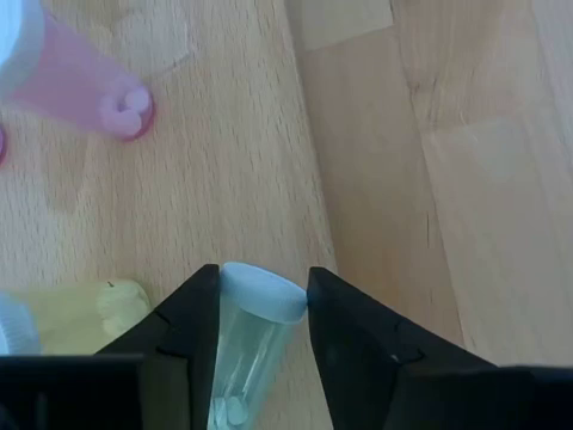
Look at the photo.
1. Along the camera's left-right direction, which way would the yellowish bottle near column 60, row 321 have to move to get closer to the round white cap near column 267, row 296: left or right? Return JSON.
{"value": "right"}
2. A tight bounding box around the yellowish bottle near column 60, row 321 must grow to also include the round white cap near column 267, row 296. Which side edge has to be pushed outward, the left or right one? Return JSON.
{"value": "right"}
